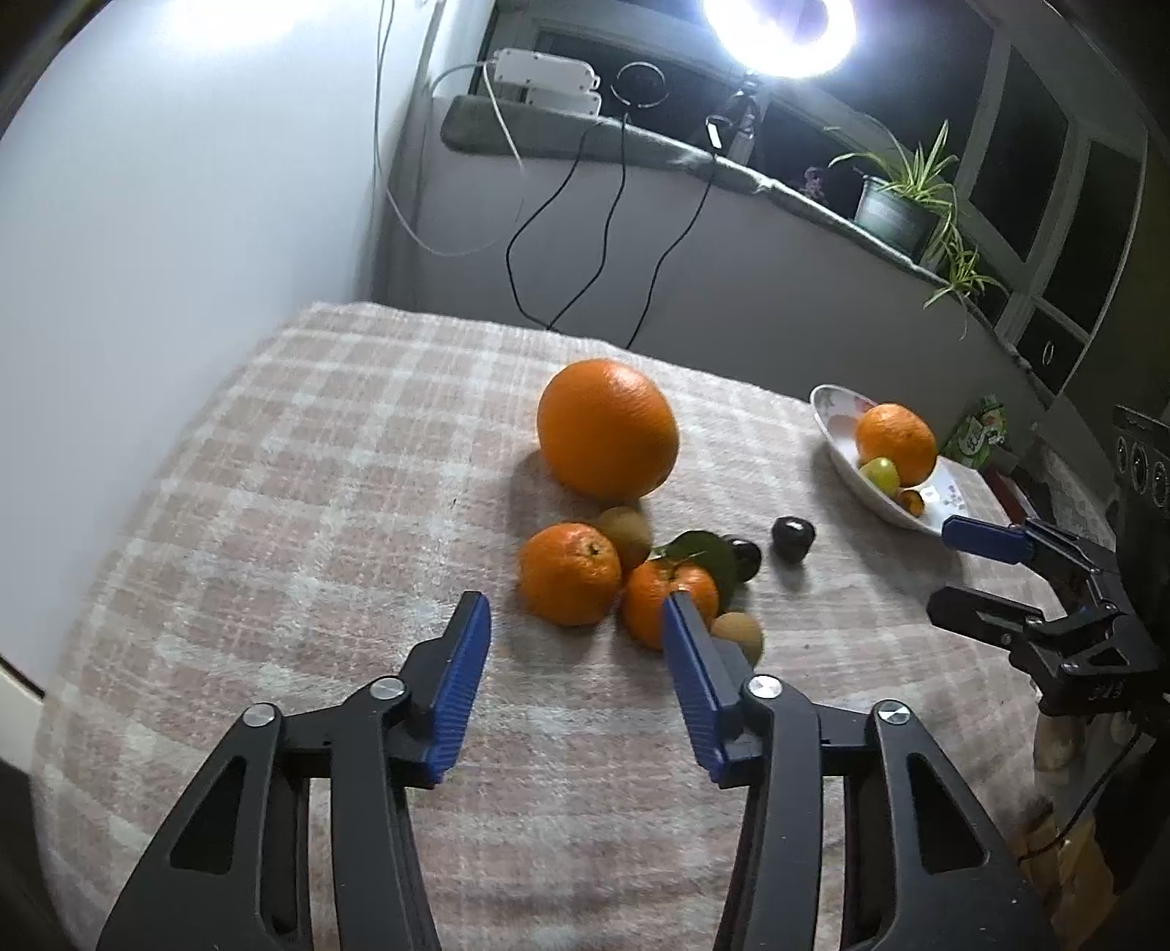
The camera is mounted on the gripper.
Jaw opening for the large orange seen at column 607, row 427, in m? Digits only. 0.069
Distance of the large orange seen at column 607, row 427 from the lens, in m? Digits only. 0.192
which of the green-brown fruit seen at column 741, row 628 and the dark fruit seen at column 794, row 536 does the camera see from farther away dark fruit
